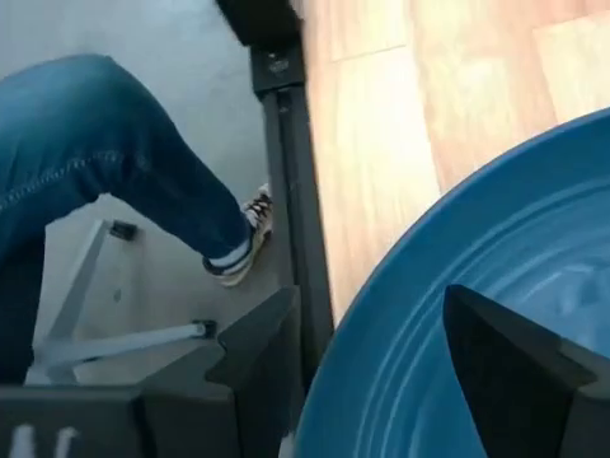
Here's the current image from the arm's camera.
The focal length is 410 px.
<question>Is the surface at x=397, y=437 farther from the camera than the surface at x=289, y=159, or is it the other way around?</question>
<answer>The surface at x=289, y=159.</answer>
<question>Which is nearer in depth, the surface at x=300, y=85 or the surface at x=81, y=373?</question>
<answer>The surface at x=300, y=85.</answer>
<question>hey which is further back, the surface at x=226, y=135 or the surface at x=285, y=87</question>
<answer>The surface at x=226, y=135.</answer>
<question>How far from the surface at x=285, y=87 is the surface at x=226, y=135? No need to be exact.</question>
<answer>0.97 m.</answer>
